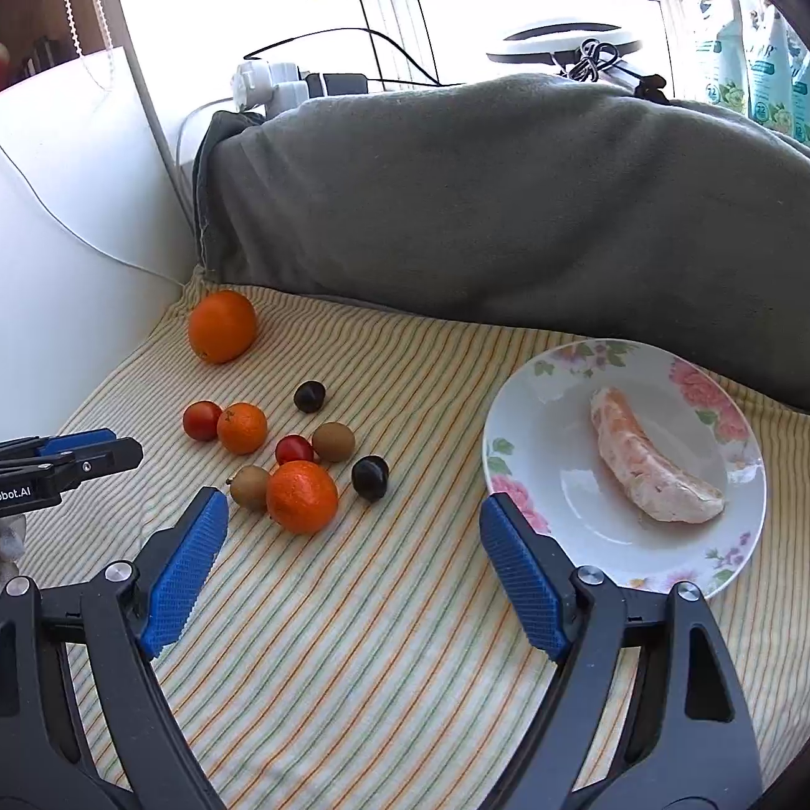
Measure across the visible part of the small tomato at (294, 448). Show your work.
True span: about 2.4 cm
Opposite edges: (274, 451), (312, 447)
Span in the image = sqrt((312 - 274)^2 + (451 - 447)^2) = 38 px
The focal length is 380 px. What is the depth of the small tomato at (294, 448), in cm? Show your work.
Distance from the camera = focal length * true span / span in the image = 380 * 2.4 / 38 = 24.0 cm
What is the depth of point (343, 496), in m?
0.222
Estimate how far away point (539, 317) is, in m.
0.259
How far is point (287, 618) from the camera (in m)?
0.177
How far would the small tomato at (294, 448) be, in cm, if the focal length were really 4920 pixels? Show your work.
Distance from the camera = focal length * true span / span in the image = 4920 * 2.4 / 38 = 310.7 cm
